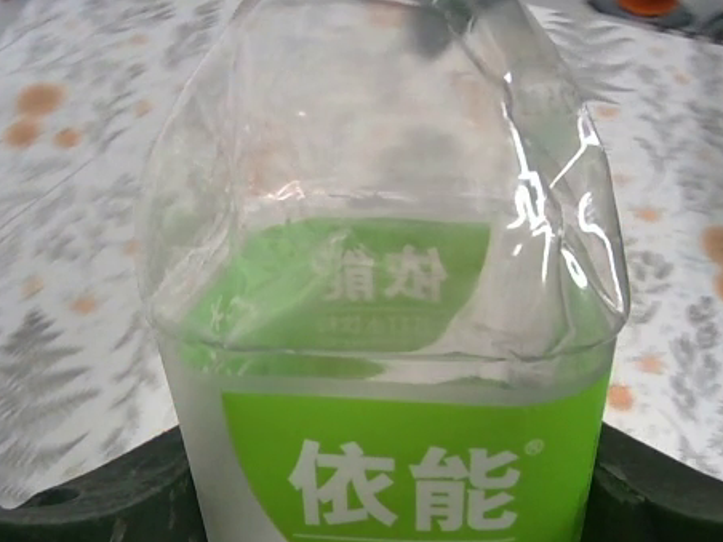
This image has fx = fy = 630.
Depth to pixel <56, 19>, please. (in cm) About 63.0 centimeters.
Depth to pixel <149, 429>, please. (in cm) About 42.7 centimeters.
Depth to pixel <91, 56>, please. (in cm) About 60.6 centimeters.
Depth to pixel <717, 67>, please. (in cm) About 61.2 centimeters.
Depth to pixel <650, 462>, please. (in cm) About 8.4 centimeters.
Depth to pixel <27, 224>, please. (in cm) About 51.0 centimeters.
